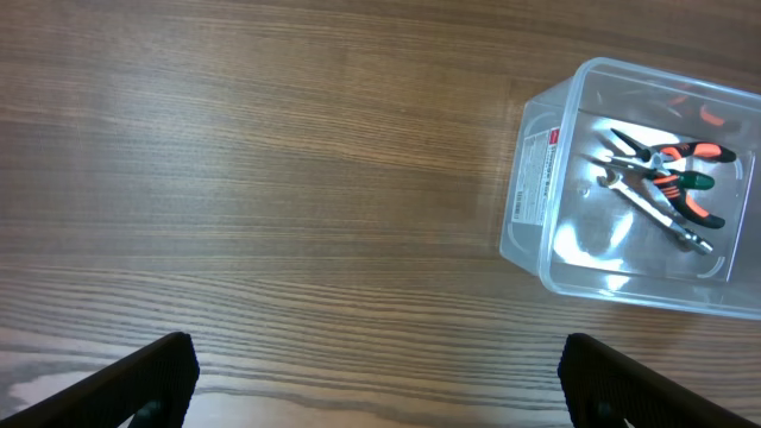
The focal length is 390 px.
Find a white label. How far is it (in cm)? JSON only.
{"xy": [540, 143], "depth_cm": 33.9}
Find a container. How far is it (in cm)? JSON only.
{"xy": [583, 238], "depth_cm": 40.9}
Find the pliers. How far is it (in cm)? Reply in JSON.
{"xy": [651, 158], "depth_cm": 41.0}
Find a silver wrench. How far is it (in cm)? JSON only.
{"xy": [611, 182], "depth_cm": 40.8}
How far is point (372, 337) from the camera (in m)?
0.380
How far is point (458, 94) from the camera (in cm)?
37.4
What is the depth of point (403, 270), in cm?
38.0
